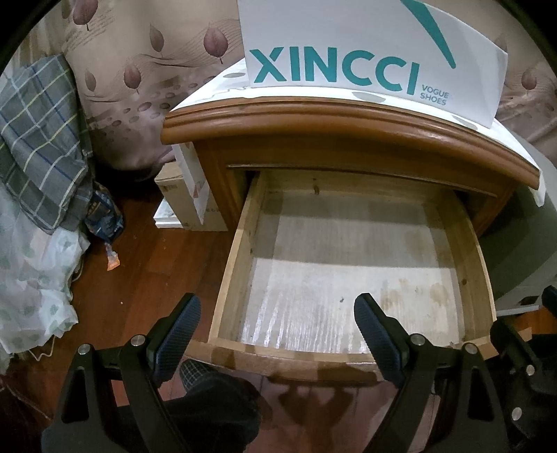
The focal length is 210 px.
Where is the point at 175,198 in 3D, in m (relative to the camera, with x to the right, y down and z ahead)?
(-0.300, -0.113, 0.578)

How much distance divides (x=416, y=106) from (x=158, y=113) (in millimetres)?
670

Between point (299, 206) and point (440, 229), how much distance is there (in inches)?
10.81

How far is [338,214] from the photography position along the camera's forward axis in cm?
35.9

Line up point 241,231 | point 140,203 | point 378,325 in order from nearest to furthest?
point 378,325 < point 241,231 < point 140,203

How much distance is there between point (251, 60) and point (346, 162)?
143 millimetres

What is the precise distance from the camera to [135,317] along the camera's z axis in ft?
1.756

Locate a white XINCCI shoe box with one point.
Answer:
(348, 52)

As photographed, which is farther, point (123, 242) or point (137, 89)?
point (123, 242)

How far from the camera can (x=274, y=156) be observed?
21.6 cm

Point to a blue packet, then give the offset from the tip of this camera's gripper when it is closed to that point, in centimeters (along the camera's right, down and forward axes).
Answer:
(104, 216), offset (-69.5, -11.6, 52.6)

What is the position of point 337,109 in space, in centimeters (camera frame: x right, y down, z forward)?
(4.7, -10.0, 14.3)

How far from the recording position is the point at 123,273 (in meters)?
0.634

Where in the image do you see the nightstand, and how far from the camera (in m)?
(348, 129), 0.147 m

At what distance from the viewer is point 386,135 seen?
0.468ft

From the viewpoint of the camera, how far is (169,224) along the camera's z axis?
0.721 metres

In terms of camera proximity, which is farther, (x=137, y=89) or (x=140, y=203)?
(x=140, y=203)

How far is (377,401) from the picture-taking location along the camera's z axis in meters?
0.367

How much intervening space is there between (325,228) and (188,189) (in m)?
0.223

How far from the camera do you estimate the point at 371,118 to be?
140 mm

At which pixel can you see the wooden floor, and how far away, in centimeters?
(146,265), 64.6 centimeters
